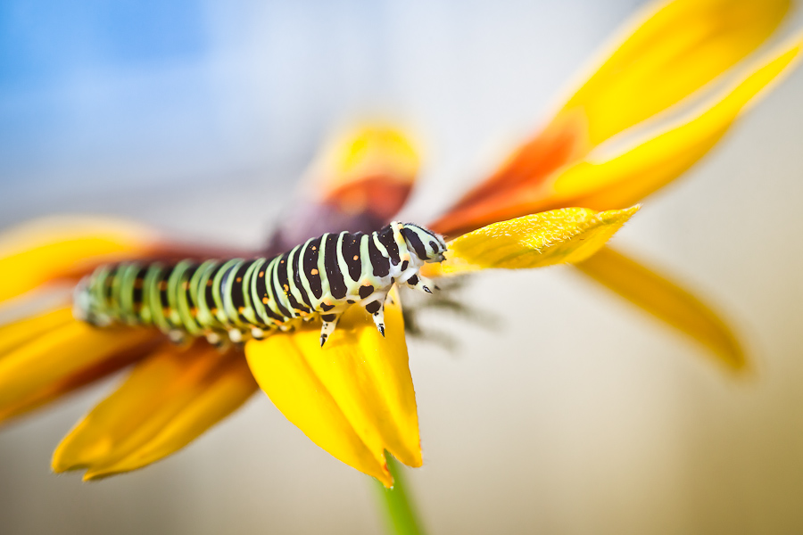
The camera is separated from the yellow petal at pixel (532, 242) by 2.1 inches.
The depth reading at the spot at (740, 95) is 2.4 inches.
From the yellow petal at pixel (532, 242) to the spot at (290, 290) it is 1.0 inches.
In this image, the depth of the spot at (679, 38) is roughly 2.9 inches.
